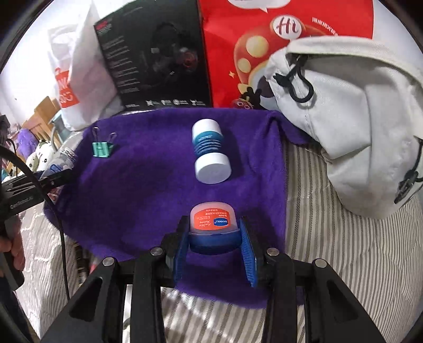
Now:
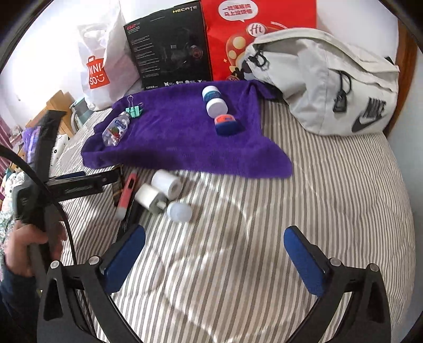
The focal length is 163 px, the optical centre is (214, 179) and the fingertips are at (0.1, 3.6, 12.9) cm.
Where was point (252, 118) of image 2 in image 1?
[271, 194]
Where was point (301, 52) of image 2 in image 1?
[377, 89]
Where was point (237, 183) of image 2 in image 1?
[232, 316]
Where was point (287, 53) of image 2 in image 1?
[346, 81]
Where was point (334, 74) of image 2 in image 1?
[415, 145]
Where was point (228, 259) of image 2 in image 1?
out of view
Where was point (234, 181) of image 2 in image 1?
[228, 312]
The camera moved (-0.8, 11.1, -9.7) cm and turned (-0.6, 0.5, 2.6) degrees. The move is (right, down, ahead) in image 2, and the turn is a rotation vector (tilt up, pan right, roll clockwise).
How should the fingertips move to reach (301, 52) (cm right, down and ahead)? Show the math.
Same point in image 1: (377, 89)
Lens distortion: too large to triangulate
Depth ≈ 15.6 cm
Right of the camera ≈ 12.5 cm
Down from the camera ≈ -18.5 cm
From the fingertips = (right, down, depth) − fingertips = (12.5, -18.5, 15.6) − (0.1, 3.6, 12.9) = (12.4, -22.1, 2.7) cm
Is that point where the fingertips would close? no
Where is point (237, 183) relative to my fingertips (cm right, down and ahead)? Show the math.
Same point in image 1: (232, 316)
Lens distortion: too large to triangulate
Depth ≈ 20.6 cm
Right of the camera = (x − centre x) × depth / focal length = (237 − 214) × 20.6 / 163 = 2.9 cm
Down from the camera = (y − centre y) × depth / focal length = (183 − 179) × 20.6 / 163 = 0.5 cm
From the fingertips = (right, down, depth) − fingertips = (2.9, 0.5, 20.6) − (0.1, 3.6, 12.9) = (2.8, -3.1, 7.7) cm
Is that point where the fingertips would close? no
